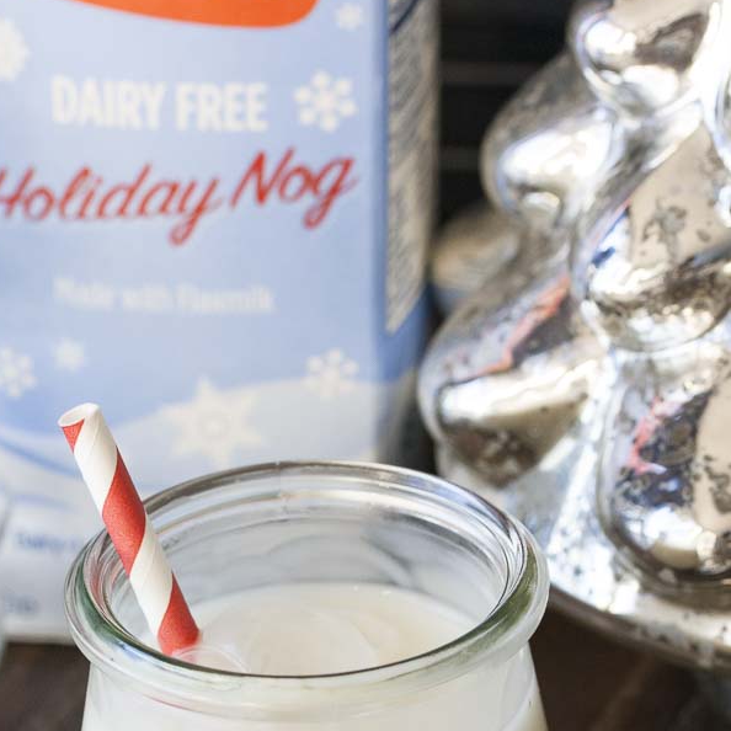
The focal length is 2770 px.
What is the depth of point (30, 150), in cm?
52.2
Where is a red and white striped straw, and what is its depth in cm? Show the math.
Pixel: (128, 527)
Edge pixels: (75, 407), (183, 649)
Size in the image = √((183 − 75)² + (649 − 407)²) = 265 px
True size ≈ 3.9 cm
Distance from the camera = focal length × true size / size in the image = 2770 × 3.9 / 265 = 40.8 cm
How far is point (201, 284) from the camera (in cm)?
52.8
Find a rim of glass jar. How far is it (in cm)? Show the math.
Pixel: (305, 689)
Edge pixels: (68, 623), (545, 582)
Size in the image = √((545 − 68)² + (623 − 582)²) = 479 px
True size ≈ 6.9 cm
Distance from the camera = focal length × true size / size in the image = 2770 × 6.9 / 479 = 39.9 cm
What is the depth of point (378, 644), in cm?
42.8
